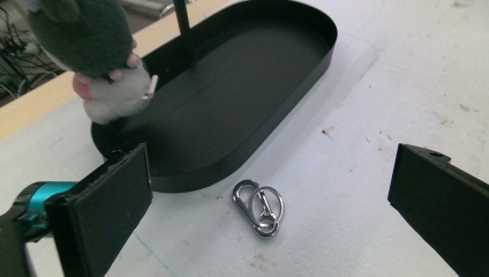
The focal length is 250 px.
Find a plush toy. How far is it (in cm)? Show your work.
Pixel: (80, 27)
Edges: (60, 66), (129, 32)
Size in pixels = sqrt((129 - 60)^2 + (66 - 32)^2) = 77 px
True size: about 5.3 cm
Depth = focal length * true size / size in pixels = 250 * 5.3 / 77 = 17.2 cm
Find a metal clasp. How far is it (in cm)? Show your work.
Pixel: (265, 224)
Edges: (244, 180), (278, 228)
Size in pixels = sqrt((278 - 244)^2 + (228 - 180)^2) = 59 px
True size: about 4.5 cm
Depth = focal length * true size / size in pixels = 250 * 4.5 / 59 = 19.1 cm
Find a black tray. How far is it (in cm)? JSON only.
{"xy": [241, 65], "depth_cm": 29.8}
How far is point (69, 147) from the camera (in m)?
0.24
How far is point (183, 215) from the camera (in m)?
0.19
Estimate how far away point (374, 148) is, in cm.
22.3
